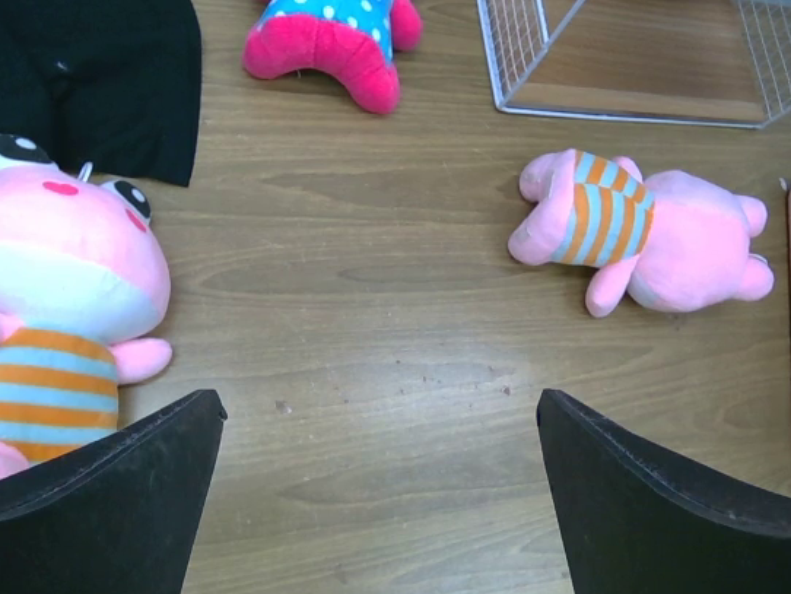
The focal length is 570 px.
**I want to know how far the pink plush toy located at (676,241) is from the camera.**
41.9 centimetres

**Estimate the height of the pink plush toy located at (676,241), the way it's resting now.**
8.6 centimetres

